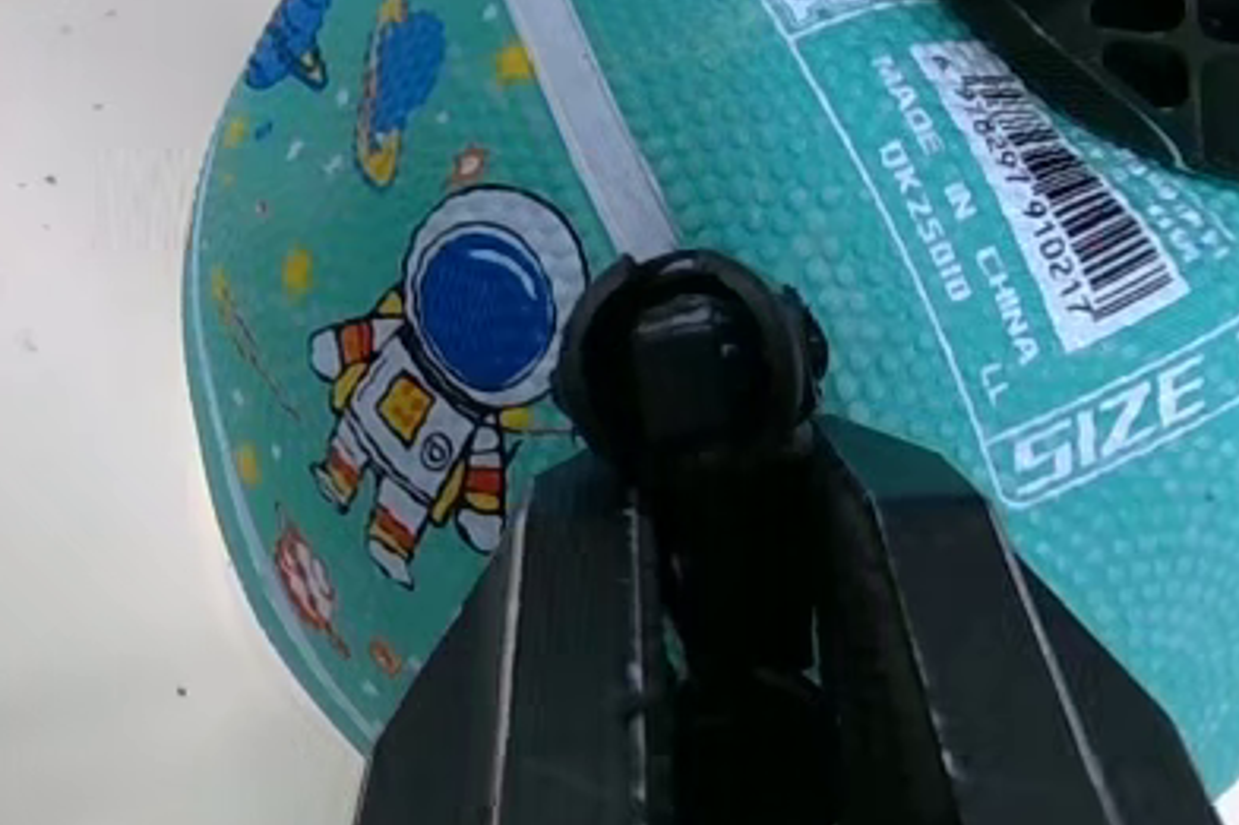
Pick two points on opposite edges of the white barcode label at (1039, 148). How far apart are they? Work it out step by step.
Physical span ≈ 2.8 cm
Endpoints: (988, 48), (1129, 324)
Apparent span = sqrt((1129 - 988)^2 + (324 - 48)^2) = 310 px
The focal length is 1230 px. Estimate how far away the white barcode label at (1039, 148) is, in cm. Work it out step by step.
Depth = focal length * physical span / apparent span = 1230 * 2.8 / 310 = 11.1 cm
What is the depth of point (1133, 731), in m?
0.063
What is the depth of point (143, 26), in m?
0.248
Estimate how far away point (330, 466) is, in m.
0.121
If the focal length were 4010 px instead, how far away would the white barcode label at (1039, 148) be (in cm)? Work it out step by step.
Depth = focal length * physical span / apparent span = 4010 * 2.8 / 310 = 36.2 cm
